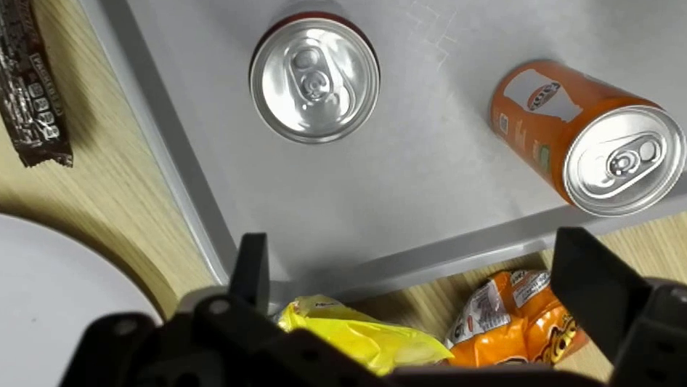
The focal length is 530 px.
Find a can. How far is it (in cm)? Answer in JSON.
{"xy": [601, 141], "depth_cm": 23.4}
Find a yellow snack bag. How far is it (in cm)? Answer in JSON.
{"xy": [382, 345], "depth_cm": 32.0}
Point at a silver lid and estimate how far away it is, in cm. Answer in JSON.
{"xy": [627, 154], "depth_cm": 23.6}
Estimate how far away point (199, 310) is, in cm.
11.0
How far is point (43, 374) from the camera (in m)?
0.416
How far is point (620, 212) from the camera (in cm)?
24.7
